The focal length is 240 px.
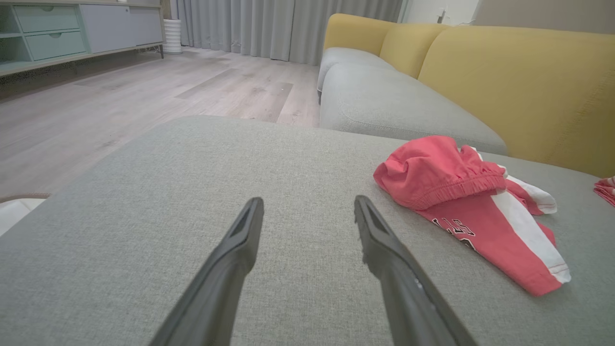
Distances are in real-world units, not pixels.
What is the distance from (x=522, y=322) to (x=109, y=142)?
1402 mm

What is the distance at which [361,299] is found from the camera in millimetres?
193

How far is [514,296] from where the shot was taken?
0.21 meters

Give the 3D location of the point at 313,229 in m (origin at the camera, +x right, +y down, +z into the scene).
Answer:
(0.006, 0.048, 0.242)

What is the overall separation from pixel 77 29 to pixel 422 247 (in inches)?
97.06

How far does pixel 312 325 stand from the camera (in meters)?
0.18

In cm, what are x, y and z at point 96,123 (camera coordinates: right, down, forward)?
(-107.9, -30.5, 115.8)

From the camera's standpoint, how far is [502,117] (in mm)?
801

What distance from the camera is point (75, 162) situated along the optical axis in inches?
35.13

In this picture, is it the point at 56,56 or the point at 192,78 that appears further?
the point at 192,78

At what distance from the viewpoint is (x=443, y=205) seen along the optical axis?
0.27 metres

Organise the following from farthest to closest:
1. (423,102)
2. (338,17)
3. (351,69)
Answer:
(338,17) > (351,69) > (423,102)

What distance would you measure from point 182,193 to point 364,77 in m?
1.09

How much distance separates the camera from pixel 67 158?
90.0 cm

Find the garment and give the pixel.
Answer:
(461, 202)

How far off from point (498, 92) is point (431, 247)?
36.23 inches

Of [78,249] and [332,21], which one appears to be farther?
[332,21]

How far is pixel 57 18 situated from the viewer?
139.1 cm
